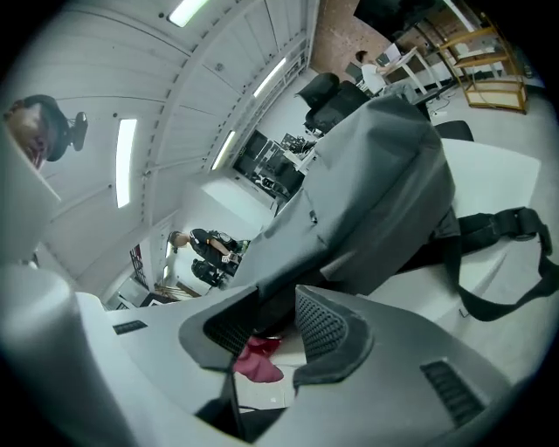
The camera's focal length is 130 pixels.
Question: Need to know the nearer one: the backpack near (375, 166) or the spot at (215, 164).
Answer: That would be the backpack near (375, 166).

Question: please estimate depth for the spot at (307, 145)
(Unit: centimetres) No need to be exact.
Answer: The spot at (307, 145) sits about 168 cm away.

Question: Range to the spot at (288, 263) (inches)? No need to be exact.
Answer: Estimated at 5 in.

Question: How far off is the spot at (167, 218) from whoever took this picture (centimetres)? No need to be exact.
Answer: It's about 311 cm away.

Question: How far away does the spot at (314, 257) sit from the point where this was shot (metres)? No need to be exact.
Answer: Around 0.11 m.

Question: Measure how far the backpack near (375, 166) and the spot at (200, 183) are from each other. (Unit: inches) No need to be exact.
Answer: approx 162 in

